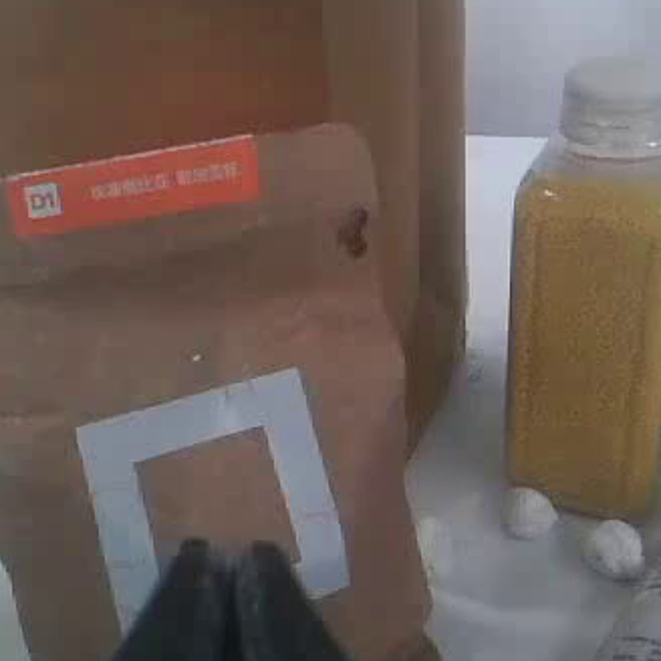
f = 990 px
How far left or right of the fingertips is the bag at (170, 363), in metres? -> It comes to 0.012 metres to the left.
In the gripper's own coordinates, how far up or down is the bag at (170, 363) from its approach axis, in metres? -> It's 0.025 metres down.
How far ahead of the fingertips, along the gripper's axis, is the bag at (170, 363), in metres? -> Roughly 0.149 metres ahead of the tips.
